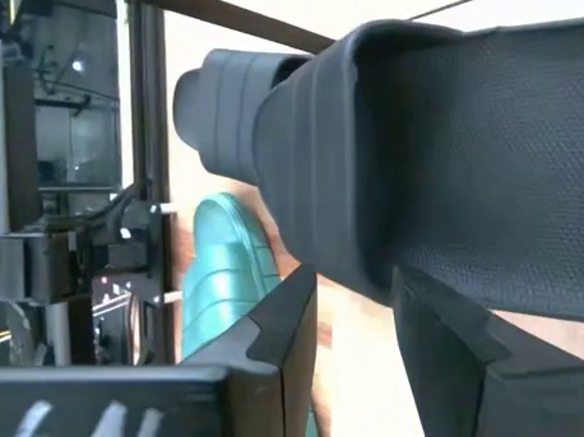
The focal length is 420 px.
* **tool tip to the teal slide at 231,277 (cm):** 22.3
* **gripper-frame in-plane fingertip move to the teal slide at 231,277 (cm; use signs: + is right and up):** (-7.8, -10.4)
